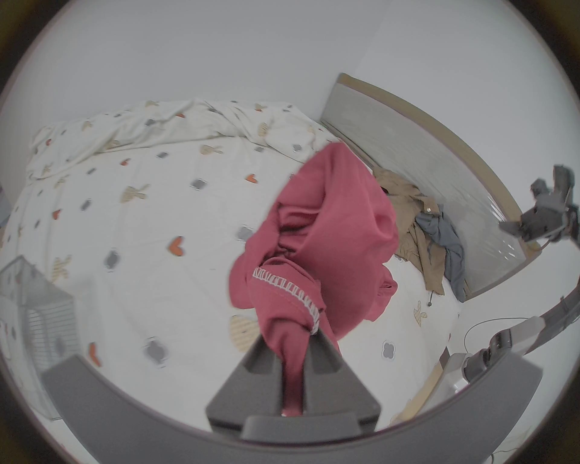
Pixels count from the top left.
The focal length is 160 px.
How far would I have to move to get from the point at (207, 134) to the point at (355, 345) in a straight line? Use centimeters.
Roughly 77.5 cm

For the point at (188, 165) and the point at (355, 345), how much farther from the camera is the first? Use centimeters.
Roughly 14.3 cm

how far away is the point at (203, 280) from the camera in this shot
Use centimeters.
Roughly 24.6 cm

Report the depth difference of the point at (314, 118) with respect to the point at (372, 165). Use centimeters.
Roughly 26.6 cm

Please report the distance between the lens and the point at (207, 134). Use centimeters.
Roughly 49.1 cm

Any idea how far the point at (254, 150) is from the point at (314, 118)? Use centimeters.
Roughly 86.7 cm

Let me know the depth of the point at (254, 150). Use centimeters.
Roughly 52.8 cm

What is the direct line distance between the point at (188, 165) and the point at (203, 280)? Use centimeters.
Roughly 35.5 cm

